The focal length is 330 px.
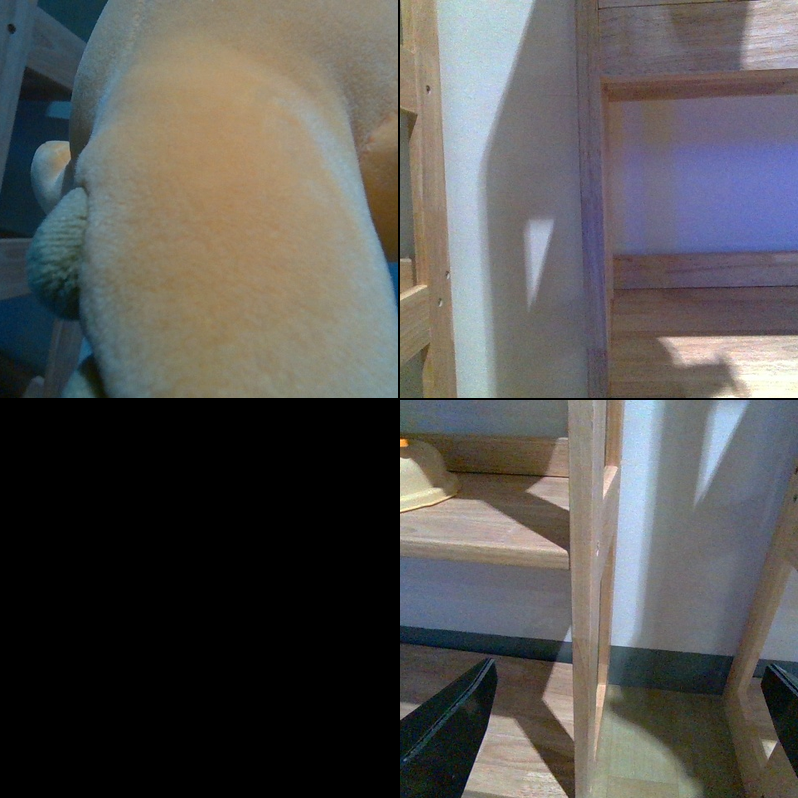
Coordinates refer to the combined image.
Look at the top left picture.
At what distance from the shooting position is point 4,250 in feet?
1.486

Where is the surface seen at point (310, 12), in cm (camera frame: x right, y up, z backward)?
(2.6, 4.4, -7.9)

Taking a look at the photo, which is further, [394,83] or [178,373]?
[394,83]

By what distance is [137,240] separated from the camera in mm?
68

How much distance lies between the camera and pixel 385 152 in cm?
8.4

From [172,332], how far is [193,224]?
0.021 m

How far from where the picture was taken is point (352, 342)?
0.064 metres

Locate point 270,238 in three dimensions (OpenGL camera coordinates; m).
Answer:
(0.014, -0.008, -0.066)

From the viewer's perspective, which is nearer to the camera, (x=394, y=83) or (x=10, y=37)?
(x=394, y=83)

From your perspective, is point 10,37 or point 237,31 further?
point 10,37

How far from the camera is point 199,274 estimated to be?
0.064m

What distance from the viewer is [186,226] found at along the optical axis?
0.066 meters

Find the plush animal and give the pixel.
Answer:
[245,233]

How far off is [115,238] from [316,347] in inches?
1.76

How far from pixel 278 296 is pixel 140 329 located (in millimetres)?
27

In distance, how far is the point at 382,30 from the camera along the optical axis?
8.3 cm

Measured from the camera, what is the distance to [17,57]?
0.426m
